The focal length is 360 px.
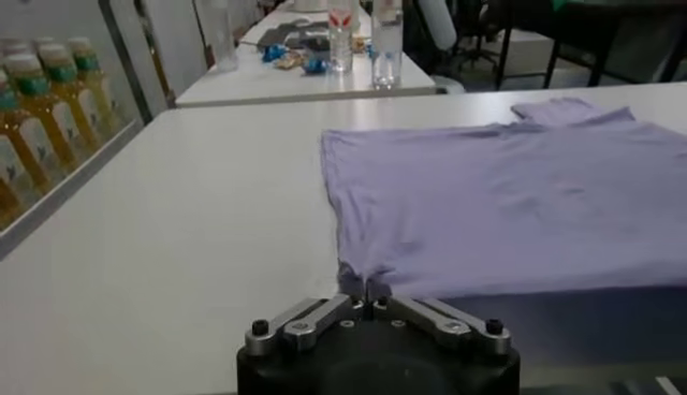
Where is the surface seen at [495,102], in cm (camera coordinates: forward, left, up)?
(67.8, -29.2, 19.3)

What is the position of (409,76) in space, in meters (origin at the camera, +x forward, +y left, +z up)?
(0.856, -0.159, 0.306)

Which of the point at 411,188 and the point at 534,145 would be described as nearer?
the point at 411,188

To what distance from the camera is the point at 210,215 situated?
42.0 centimetres

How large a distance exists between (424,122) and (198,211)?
0.398 metres

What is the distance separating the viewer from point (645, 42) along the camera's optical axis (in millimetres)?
2245

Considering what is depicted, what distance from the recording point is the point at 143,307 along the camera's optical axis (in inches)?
12.14

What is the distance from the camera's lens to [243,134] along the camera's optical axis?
0.611 metres

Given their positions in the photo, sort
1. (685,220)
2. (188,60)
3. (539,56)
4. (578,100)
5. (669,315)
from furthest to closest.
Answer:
(539,56) > (188,60) > (578,100) > (685,220) > (669,315)

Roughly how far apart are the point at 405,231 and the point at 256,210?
180 mm

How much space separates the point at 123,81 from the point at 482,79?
298.5 cm

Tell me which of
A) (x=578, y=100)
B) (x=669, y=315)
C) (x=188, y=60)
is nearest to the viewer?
(x=669, y=315)

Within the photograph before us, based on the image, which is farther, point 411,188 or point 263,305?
point 411,188

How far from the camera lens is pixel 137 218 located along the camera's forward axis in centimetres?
41.9

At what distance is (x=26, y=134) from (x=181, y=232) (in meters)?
0.389

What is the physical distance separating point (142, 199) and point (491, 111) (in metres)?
0.586

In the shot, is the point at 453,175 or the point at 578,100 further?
the point at 578,100

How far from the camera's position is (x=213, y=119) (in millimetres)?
673

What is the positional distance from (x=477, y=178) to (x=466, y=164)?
4.2 centimetres

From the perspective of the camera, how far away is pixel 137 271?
0.346 meters

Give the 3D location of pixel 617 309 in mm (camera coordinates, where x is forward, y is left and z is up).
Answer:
(243, -190, -74)

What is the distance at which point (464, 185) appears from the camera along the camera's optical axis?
441 millimetres

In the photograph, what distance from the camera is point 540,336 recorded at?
0.874ft
